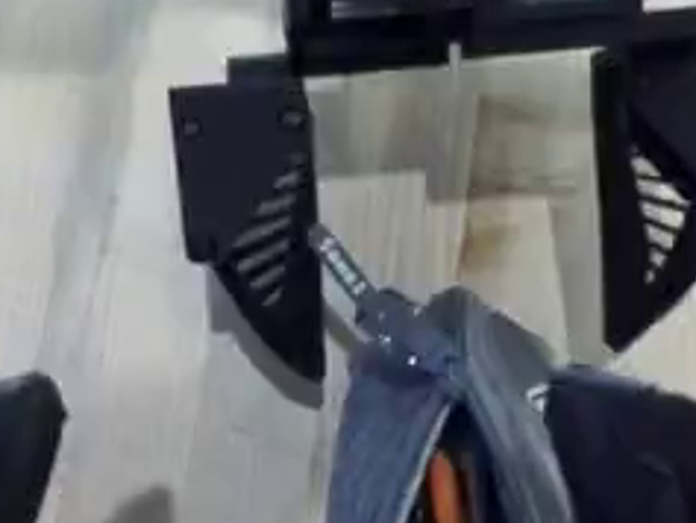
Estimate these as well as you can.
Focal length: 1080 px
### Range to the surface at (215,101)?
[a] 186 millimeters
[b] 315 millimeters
[b] 315 millimeters

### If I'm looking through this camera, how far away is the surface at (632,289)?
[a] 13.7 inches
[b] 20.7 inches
[a] 13.7 inches

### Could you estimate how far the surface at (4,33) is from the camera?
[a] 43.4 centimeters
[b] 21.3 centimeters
[a] 43.4 centimeters

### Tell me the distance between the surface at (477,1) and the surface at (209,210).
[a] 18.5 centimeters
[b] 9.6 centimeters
[b] 9.6 centimeters

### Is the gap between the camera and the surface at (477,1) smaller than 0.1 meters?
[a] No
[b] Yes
[a] No

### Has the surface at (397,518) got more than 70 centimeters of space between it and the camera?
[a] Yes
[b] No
[b] No

